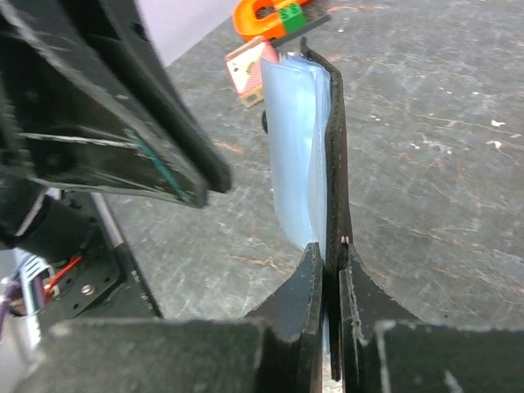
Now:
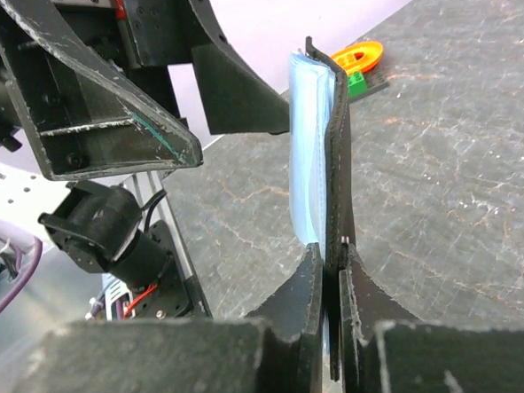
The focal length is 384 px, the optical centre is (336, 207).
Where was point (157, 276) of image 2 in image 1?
[80, 247]
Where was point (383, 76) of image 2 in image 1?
[323, 9]
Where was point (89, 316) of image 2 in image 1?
[2, 298]
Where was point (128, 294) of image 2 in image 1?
[48, 269]
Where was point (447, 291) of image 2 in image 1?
[401, 239]
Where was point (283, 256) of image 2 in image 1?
[223, 214]
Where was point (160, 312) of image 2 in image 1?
[88, 287]
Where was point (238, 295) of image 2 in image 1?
[176, 261]
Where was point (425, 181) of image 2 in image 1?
[373, 123]
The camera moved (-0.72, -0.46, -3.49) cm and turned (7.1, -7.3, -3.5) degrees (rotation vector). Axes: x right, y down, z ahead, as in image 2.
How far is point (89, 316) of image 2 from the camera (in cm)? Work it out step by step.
Same point in image 1: (2, 298)
Lens distortion: small
Corrected for the turn = (2, 298) rotated by (-7.1, 7.3, 3.5) degrees = (65, 320)
Shift in x = 65 - 89 = -24 px
Pixels from centre = 65 - 336 = -271 px
Depth = (focal length * move right - pixels from centre * move ahead) / shift = (384 * (-0.72) - (-271) * (-3.49)) / (-24) = (-276.48 - 945.79) / (-24) = -1222.27 / (-24) = 50.9 cm
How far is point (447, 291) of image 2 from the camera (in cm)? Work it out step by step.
Same point in image 1: (401, 239)
Lens distortion: small
Corrected for the turn = (401, 239) rotated by (-7.1, 7.3, 3.5) degrees = (451, 295)
Shift in x = 451 - 447 = 4 px, too small to triangulate
Depth ≈ 34.5 cm
